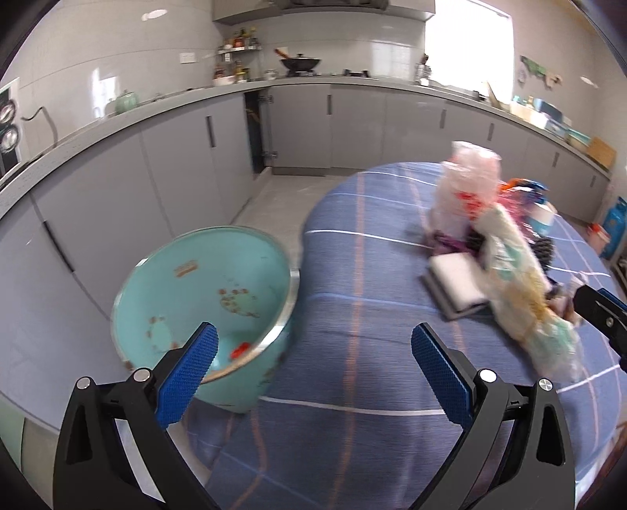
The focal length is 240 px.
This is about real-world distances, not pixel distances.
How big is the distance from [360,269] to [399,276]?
0.123 feet

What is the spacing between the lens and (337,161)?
5.627ft

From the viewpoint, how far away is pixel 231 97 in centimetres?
96.7

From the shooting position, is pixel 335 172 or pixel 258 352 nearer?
pixel 258 352

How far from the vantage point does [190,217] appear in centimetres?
86.9

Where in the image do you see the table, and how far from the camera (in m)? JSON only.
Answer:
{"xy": [353, 298], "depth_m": 0.194}

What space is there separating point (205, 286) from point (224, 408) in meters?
0.20

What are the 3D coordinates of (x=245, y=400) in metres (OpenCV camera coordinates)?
(-0.082, 0.170, 0.244)

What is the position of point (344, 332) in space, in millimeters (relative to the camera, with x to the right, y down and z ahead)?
(22, 55, 170)

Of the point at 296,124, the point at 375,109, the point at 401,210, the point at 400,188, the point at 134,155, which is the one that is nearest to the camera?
the point at 401,210

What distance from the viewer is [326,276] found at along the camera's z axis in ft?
0.70

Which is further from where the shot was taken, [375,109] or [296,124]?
[296,124]

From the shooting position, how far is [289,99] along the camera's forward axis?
1.43 m

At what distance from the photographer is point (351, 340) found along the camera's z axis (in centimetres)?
16.6

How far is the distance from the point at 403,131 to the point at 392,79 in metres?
0.69

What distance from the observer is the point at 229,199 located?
1184mm

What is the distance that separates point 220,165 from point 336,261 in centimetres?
102.3

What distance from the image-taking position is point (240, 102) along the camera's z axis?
1.07 meters

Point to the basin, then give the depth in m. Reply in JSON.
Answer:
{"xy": [203, 282], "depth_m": 0.349}
